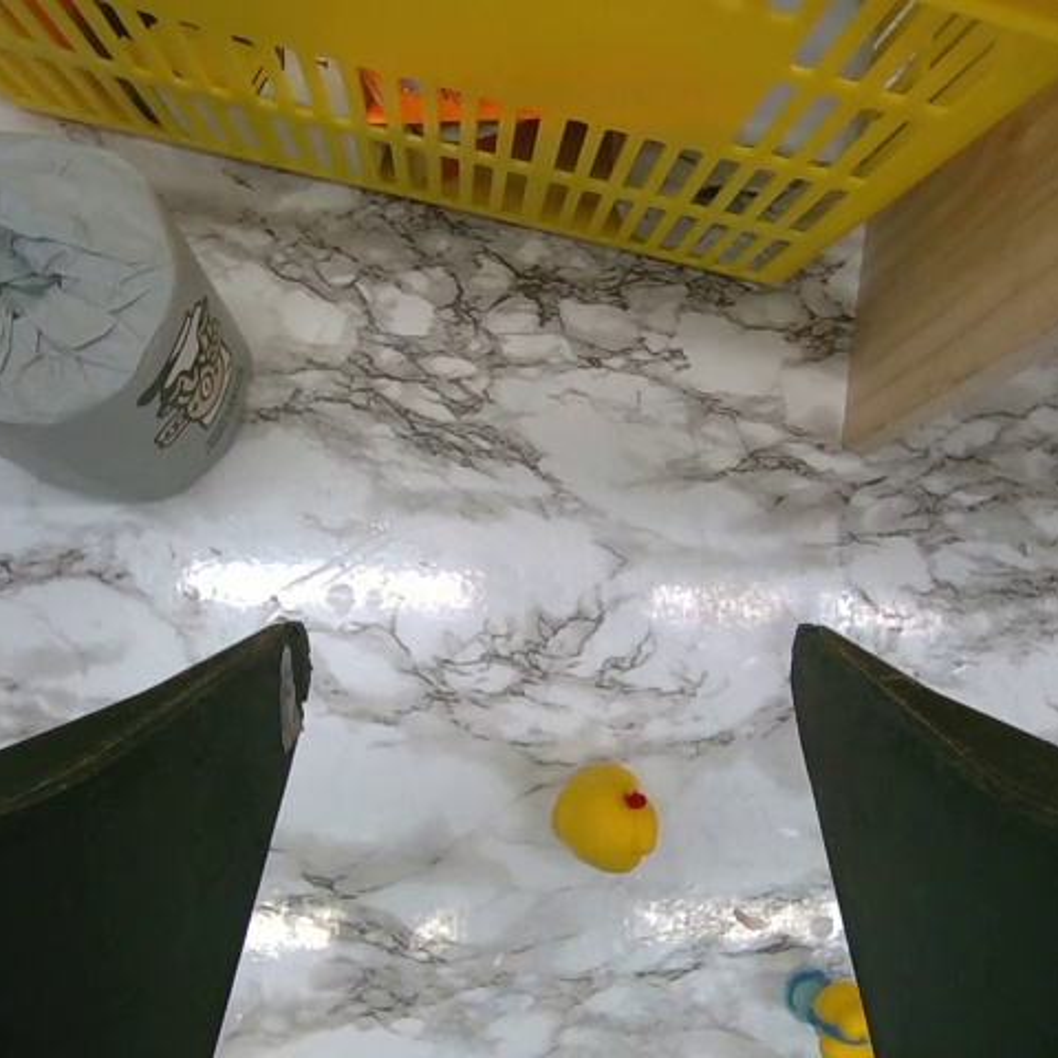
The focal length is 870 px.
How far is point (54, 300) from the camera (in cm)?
27.5
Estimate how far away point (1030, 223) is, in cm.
30.3
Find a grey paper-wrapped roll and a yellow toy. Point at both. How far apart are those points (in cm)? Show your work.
Grey paper-wrapped roll: at (51, 320), depth ≈ 27.4 cm
Yellow toy: at (605, 816), depth ≈ 33.6 cm
Gap in the image plane ≈ 25.3 cm
Depth gap = 33.6 - 27.4 = 6.2 cm
Distance = √(gap in the image plane² + depth gap²) = √(25.3² + 6.2²) = 26.0 cm
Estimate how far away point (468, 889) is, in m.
0.375
